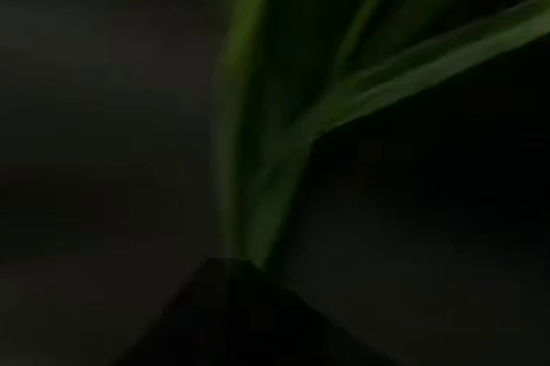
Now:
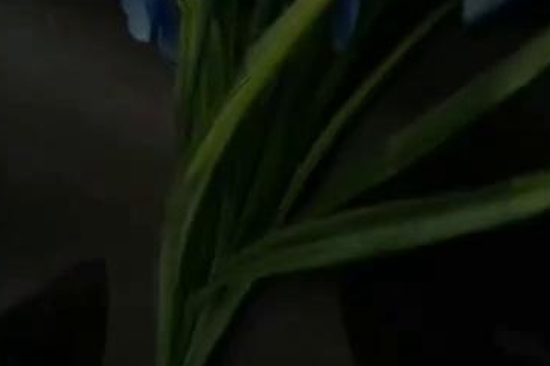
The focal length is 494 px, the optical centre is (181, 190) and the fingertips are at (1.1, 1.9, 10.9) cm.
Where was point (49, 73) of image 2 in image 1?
[103, 49]
